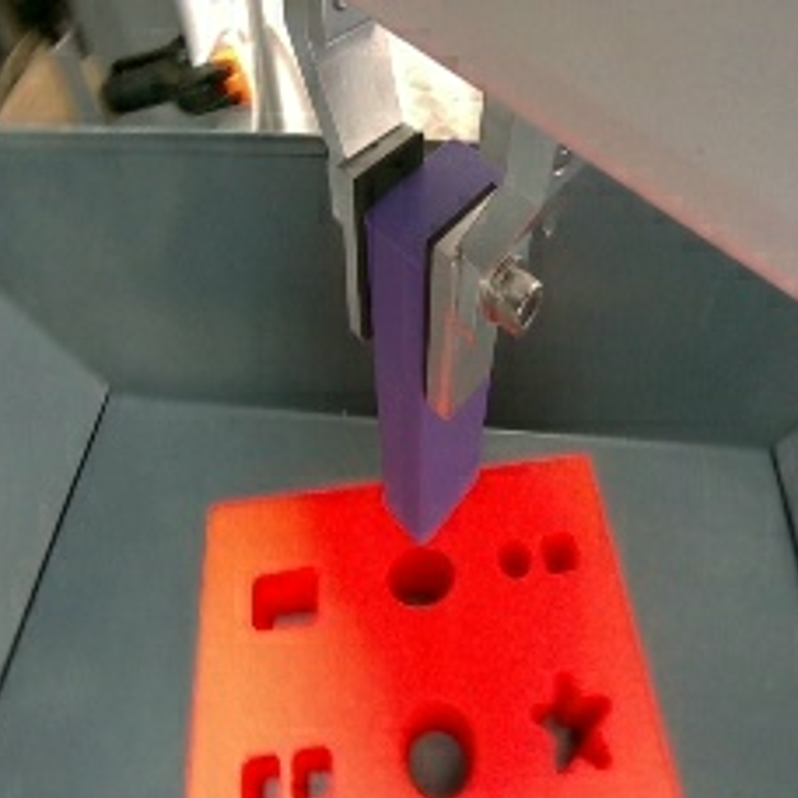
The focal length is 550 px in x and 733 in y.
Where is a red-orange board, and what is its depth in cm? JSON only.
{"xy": [334, 642], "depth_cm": 28.7}
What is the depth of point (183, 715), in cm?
32.1
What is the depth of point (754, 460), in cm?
38.3
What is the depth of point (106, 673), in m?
0.33
